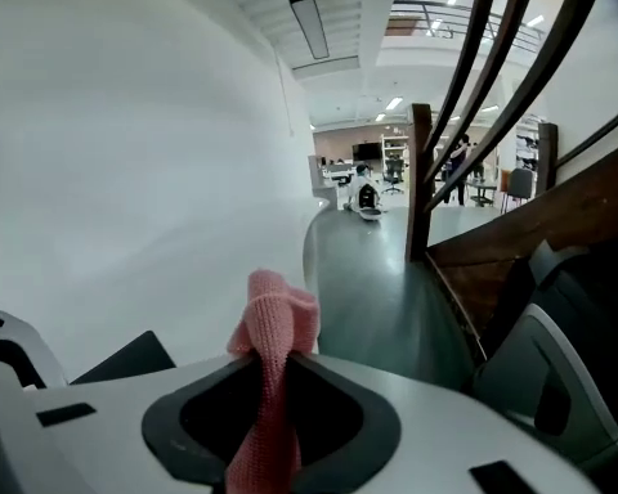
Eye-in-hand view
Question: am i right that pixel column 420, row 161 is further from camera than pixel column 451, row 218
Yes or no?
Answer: no

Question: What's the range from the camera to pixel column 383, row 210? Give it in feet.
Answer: ~10.2 feet

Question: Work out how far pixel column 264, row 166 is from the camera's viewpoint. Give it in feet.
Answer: ~5.0 feet

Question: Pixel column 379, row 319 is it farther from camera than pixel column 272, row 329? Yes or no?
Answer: yes

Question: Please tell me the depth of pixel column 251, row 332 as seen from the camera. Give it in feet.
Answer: ~0.3 feet

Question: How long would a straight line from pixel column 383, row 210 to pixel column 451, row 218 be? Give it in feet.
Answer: ~3.6 feet

